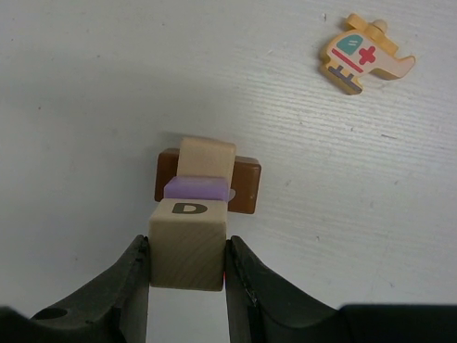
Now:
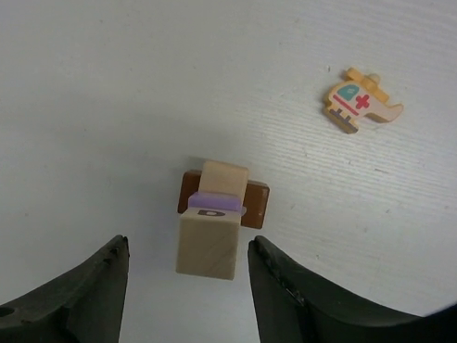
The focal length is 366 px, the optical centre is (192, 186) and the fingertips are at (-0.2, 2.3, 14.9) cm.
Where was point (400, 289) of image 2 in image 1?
[410, 268]
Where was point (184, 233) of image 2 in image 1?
[156, 239]
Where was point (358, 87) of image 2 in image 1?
[361, 38]
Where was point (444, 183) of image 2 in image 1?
out of view
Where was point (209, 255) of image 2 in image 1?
[190, 262]
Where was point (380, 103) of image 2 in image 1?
[388, 56]
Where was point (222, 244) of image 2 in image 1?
[206, 248]
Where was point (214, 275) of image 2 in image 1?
[200, 287]
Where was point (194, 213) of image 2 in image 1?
[167, 211]
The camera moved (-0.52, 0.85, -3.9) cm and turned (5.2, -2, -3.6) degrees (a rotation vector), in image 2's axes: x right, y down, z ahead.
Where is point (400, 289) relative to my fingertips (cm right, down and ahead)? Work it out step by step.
In image 1: (410, 268)
Lens distortion: small
Without the rotation = (410, 268) rotated by (-5.2, 2, 3.6) degrees = (427, 321)
Parallax in y = 321 − 289 = 32 px
Pixels from centre = 321 − 186 = 135 px
Depth = (focal length × move down − pixels from centre × move ahead) / parallax = (366 × 0.85 − 135 × (-3.9)) / 32 = (311.1 − (-526.5)) / 32 = 837.6 / 32 = 26.2 cm
Right of the camera ≈ 15.1 cm
Down from the camera ≈ 7.5 cm
Offset = (right, down, depth) − fingertips = (15.1, 7.5, 26.2) − (-0.2, 2.3, 14.9) = (15.3, 5.2, 11.3) cm
Between the fingers? no
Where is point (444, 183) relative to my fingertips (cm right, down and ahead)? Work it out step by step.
In image 1: out of view, so can't triangulate
Depth ≈ 25.4 cm
Right of the camera ≈ 17.7 cm
Down from the camera ≈ -0.2 cm
Offset = (right, down, depth) − fingertips = (17.7, -0.2, 25.4) − (-0.2, 2.3, 14.9) = (17.9, -2.5, 10.5) cm
Between the fingers? no
